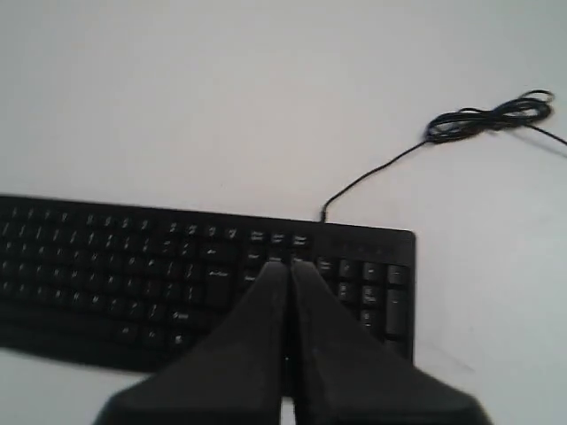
If you want to line up with the keyboard at pixel [120, 287], is it a left or a right move? Answer in a sentence.
Answer:
Relative to my fingers, the keyboard at pixel [120, 287] is on my left.
How far back from the lens is the keyboard at pixel [120, 287] in cm? Answer in a sentence.
Answer:
The keyboard at pixel [120, 287] sits 38.8 centimeters from the camera.
